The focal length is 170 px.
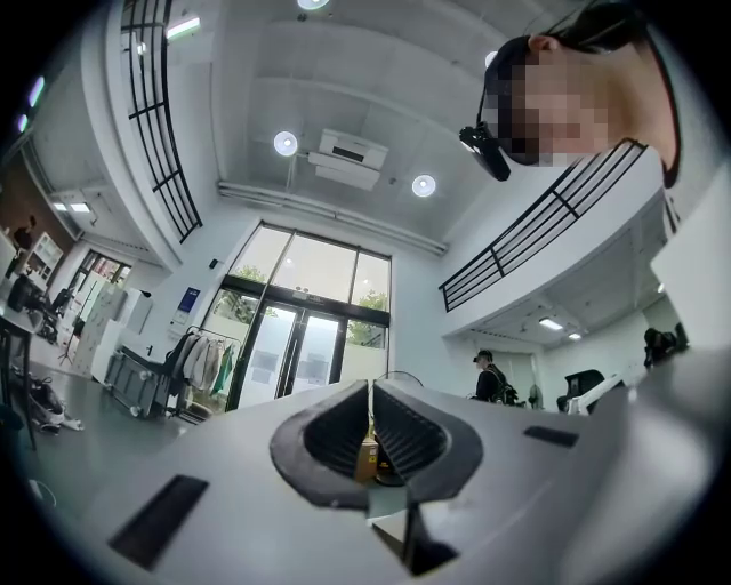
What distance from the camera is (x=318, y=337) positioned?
2.932 meters

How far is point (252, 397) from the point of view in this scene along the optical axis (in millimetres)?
2137

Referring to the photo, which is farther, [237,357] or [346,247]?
[346,247]

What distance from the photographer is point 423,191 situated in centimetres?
325.7

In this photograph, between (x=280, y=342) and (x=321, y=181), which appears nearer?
(x=280, y=342)

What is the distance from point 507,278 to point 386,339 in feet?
7.924

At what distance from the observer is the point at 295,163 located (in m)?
3.149

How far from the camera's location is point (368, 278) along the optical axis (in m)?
3.905

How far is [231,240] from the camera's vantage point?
294.2 centimetres

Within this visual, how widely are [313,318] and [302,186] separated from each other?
357.2cm

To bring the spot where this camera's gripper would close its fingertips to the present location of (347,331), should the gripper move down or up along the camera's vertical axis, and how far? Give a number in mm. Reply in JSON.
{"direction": "down", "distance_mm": 697}

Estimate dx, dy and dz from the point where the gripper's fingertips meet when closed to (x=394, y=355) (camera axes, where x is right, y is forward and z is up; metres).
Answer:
(0.490, 2.806, -1.084)

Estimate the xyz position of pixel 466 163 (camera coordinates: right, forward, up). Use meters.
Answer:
(2.375, 3.184, 3.039)

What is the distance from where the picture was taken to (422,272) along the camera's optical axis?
4178 mm

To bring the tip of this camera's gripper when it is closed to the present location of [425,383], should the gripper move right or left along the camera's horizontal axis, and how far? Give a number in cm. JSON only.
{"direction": "right", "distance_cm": 105.7}

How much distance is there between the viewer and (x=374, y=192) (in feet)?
13.732

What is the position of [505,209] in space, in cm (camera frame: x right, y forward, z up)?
(267.6, 259.6, 158.5)

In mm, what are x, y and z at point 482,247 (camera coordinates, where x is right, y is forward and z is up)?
(2337, 3027, 896)

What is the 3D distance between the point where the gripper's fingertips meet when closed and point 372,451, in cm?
234.6

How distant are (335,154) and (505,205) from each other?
11.732 feet

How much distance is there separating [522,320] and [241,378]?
5.498 meters

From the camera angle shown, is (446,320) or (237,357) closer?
(237,357)

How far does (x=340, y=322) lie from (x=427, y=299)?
6.585ft

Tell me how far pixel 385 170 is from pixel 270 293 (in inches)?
151.03

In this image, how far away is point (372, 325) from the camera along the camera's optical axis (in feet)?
11.063
